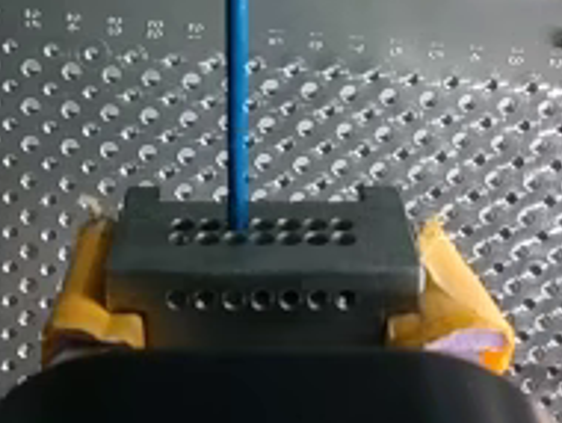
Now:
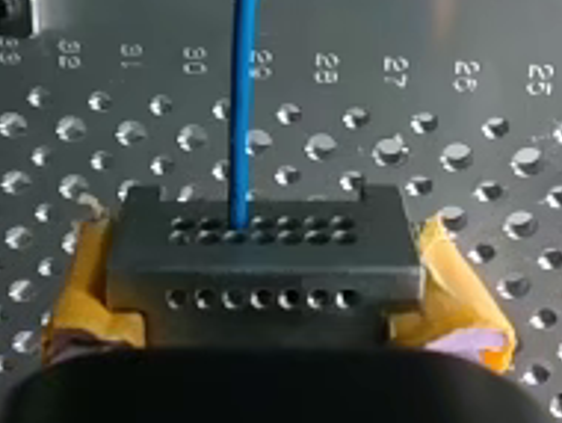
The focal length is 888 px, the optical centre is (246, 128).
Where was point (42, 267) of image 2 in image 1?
out of view
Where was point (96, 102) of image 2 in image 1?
out of view
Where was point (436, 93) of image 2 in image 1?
out of view
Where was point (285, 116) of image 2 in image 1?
out of view
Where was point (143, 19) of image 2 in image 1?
out of view
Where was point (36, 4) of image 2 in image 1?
out of view
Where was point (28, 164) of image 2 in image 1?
out of view
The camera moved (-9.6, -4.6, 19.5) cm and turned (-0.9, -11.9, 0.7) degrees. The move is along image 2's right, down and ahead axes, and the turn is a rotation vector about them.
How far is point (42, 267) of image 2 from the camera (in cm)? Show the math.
Match in image 1: out of view, so can't triangulate
Depth by eye ≈ 30.4 cm
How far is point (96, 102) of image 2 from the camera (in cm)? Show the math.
Match in image 1: out of view, so can't triangulate
Depth by eye ≈ 28.2 cm
